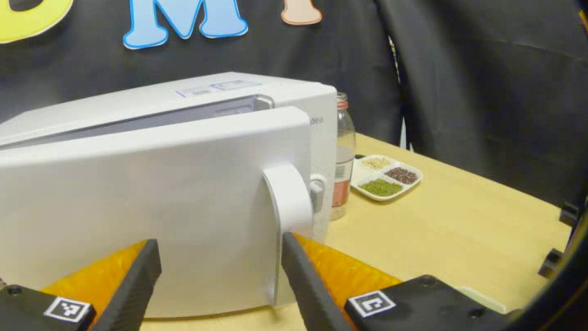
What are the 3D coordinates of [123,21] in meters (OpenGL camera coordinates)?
(-0.408, 0.410, -0.462)

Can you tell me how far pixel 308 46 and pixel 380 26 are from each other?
15.52 inches

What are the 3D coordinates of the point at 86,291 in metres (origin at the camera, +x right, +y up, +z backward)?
(-0.077, -0.066, -0.072)

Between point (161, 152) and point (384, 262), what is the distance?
1.228 feet

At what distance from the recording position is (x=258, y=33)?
724mm

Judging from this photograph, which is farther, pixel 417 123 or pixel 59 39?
pixel 417 123

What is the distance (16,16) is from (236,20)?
25.31 inches

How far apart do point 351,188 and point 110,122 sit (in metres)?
0.493

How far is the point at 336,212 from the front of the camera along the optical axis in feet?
1.547

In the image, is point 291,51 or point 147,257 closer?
point 147,257

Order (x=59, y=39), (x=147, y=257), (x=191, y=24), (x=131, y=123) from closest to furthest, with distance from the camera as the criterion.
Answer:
1. (x=147, y=257)
2. (x=131, y=123)
3. (x=59, y=39)
4. (x=191, y=24)

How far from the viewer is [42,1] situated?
0.283 m

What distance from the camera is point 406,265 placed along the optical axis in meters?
0.359

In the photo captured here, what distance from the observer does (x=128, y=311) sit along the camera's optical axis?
2.99 inches

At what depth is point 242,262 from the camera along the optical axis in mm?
197

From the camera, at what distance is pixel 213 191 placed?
15.8 cm

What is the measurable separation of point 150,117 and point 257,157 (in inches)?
4.31

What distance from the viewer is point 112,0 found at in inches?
16.43

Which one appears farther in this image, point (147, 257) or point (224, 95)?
point (224, 95)

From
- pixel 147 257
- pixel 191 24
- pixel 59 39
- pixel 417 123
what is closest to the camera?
pixel 147 257

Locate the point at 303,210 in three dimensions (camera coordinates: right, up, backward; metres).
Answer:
(0.007, -0.031, -0.160)

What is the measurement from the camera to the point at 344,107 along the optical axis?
1.272 feet

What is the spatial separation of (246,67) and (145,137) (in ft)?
2.257
